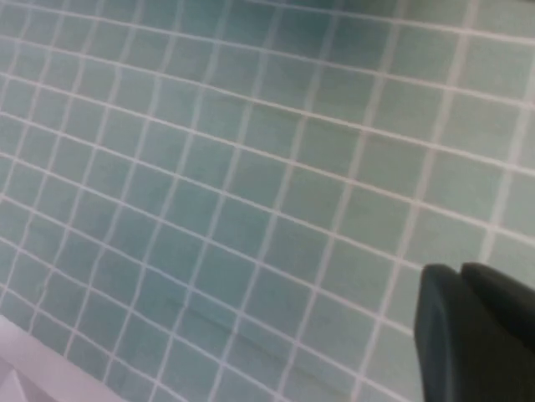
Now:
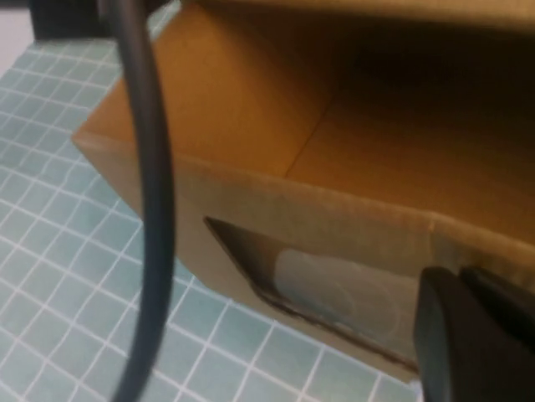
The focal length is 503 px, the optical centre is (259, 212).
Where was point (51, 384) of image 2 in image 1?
[33, 59]
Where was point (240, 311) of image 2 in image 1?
out of view
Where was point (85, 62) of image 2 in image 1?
out of view
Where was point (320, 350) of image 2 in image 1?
out of view
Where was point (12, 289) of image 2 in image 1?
out of view
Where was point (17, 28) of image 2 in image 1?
out of view
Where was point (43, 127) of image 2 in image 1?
out of view
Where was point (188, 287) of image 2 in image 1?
out of view
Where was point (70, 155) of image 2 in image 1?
out of view
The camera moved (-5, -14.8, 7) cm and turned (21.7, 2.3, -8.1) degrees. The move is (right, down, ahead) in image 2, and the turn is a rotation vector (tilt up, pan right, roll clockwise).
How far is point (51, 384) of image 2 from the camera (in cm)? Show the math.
Match in image 1: (33, 59)
Lens distortion: small
Corrected for the turn = (33, 59) rotated by (-21.7, -2.3, 8.1) degrees = (31, 222)
Parallax in y = 222 - 384 = -162 px
Pixels from centre = 222 - 212 = 10 px
Depth = (focal length · move down - pixels from centre · move ahead) / parallax = (503 · (-14.8) - 10 · 7) / (-162) = (-7444.4 - 70) / (-162) = -7514.4 / (-162) = 46.4 cm
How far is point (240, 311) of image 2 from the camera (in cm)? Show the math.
Match in image 1: out of view, so can't triangulate
Depth by eye ≈ 45.1 cm
